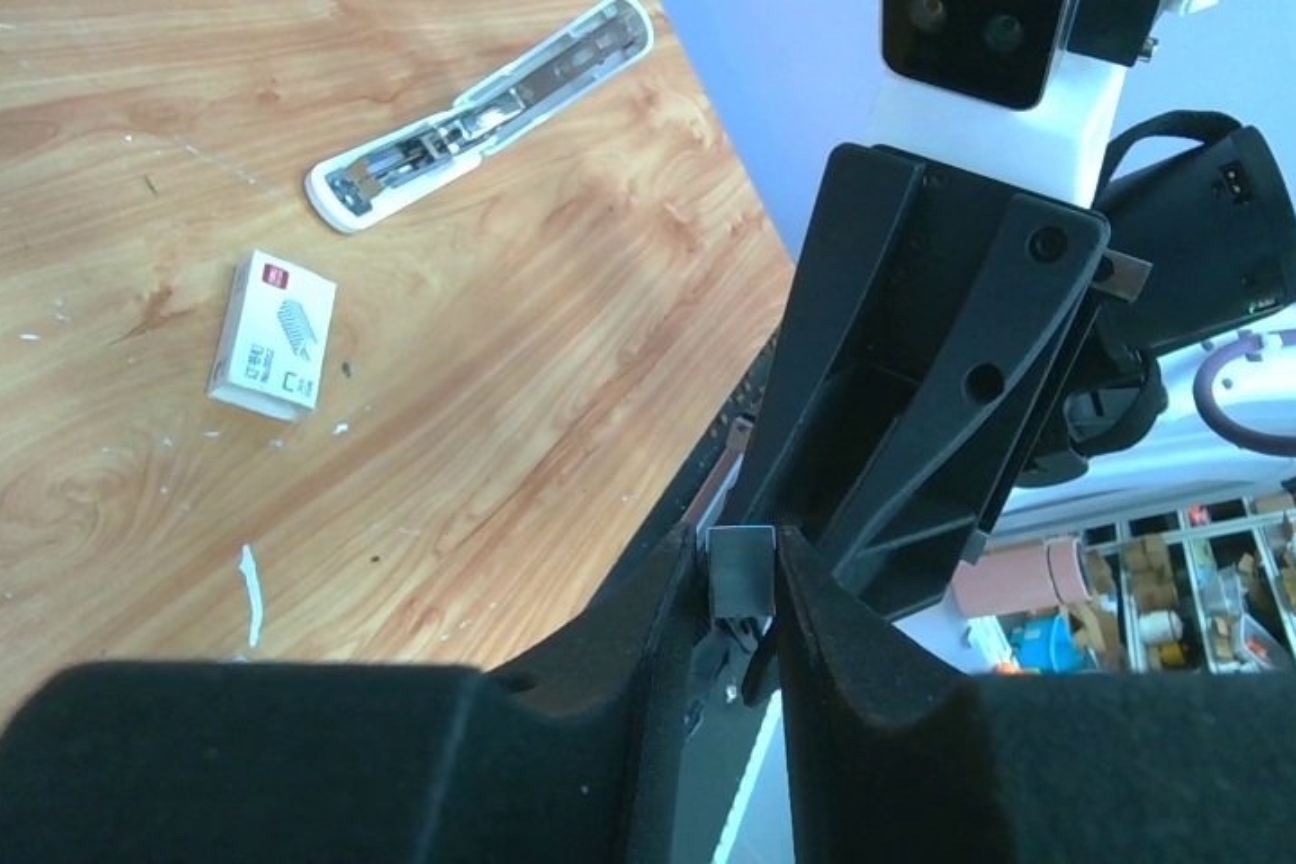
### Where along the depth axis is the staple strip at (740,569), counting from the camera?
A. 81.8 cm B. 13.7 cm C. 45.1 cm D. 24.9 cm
B

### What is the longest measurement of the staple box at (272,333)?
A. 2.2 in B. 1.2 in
A

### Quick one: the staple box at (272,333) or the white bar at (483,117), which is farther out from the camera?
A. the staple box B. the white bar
B

